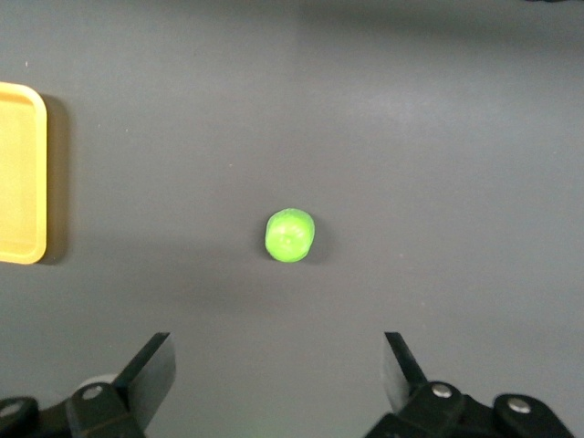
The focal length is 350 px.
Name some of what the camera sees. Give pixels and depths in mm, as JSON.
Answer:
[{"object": "apple", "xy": [291, 234], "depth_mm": 480}]

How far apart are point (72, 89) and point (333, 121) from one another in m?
0.391

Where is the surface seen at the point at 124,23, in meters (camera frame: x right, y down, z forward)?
(-0.243, -0.283, 0.501)

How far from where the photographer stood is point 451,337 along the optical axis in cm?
56.1

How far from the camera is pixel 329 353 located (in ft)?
1.890

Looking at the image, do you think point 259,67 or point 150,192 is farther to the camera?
point 150,192

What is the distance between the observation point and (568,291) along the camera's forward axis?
21.20 inches

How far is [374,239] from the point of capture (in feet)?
1.768

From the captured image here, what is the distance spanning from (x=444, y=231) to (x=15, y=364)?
2.464 ft

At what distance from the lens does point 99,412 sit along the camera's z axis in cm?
9.8

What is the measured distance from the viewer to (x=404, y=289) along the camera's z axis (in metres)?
0.550

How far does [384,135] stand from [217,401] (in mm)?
514

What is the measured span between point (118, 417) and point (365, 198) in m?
0.470

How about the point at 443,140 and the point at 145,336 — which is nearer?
the point at 443,140

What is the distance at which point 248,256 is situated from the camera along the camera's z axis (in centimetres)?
55.3

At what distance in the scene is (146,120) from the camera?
1.719 feet

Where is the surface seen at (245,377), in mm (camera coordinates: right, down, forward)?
(-83, 264, 591)

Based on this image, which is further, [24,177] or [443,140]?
[24,177]
